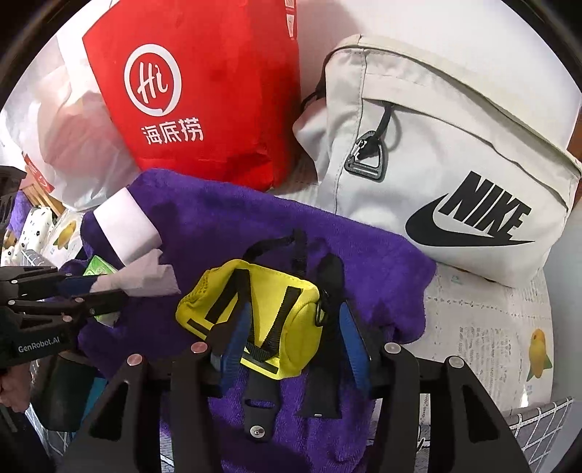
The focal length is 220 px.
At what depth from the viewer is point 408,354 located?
69mm

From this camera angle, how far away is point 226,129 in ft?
0.593

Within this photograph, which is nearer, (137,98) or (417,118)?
(417,118)

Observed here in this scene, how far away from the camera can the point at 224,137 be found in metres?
0.189

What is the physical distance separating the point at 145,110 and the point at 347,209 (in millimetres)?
241

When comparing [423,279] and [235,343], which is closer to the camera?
[235,343]

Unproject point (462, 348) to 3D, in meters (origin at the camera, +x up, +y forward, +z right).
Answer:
(-0.091, 0.146, 0.152)

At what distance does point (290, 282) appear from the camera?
0.534 feet

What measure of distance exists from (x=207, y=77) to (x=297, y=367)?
232mm

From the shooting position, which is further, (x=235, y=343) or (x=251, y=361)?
(x=251, y=361)

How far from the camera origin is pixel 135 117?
180mm

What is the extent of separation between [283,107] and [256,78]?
0.190 ft

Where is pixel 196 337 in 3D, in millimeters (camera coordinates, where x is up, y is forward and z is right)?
(-73, 161, -81)

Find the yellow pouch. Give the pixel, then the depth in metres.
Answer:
(262,283), 0.167 metres

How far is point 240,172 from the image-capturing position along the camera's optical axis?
22.3cm

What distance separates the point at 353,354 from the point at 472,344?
0.160 meters

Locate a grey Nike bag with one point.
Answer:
(454, 163)

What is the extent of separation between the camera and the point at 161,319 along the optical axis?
0.169 meters

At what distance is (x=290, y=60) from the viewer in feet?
0.562
